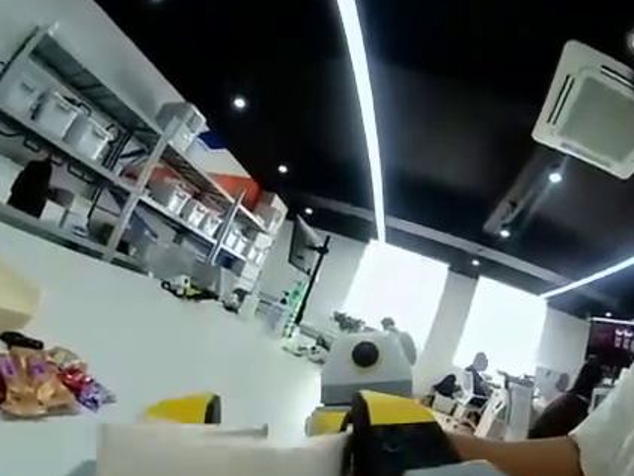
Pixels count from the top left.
Point (107, 253) sits 2.08 meters from the camera.
Point (378, 277) sits 5.69 meters from the camera.
Point (505, 232) sits 3.97 meters from the camera.
Point (399, 0) sits 1.68 meters from the camera.
